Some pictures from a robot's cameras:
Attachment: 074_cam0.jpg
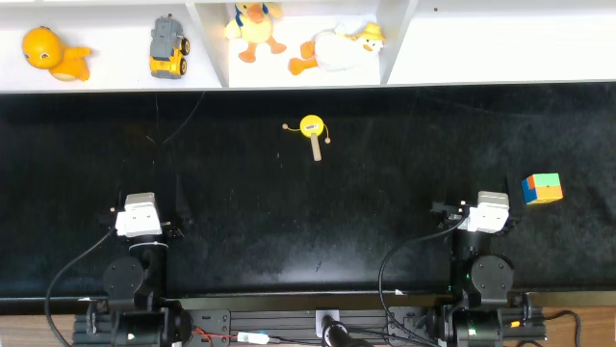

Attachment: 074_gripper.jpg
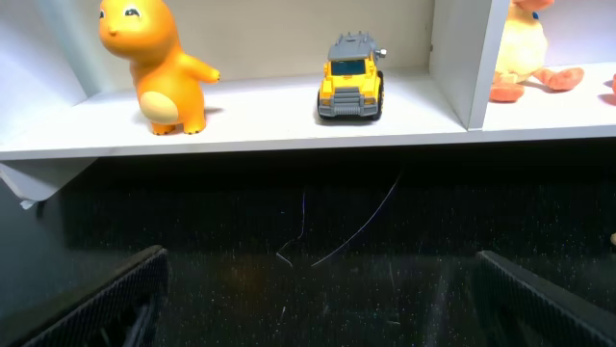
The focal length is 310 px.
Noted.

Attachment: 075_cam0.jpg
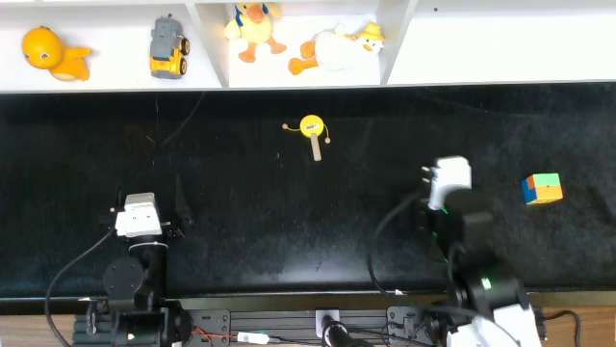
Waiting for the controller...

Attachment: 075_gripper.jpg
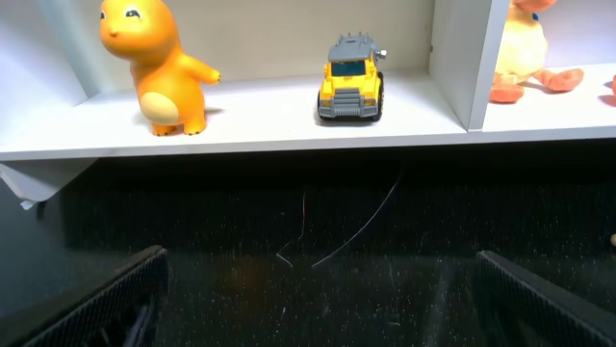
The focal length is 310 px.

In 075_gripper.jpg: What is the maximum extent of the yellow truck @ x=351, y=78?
82 millimeters

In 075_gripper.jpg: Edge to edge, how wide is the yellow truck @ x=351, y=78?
57 millimeters

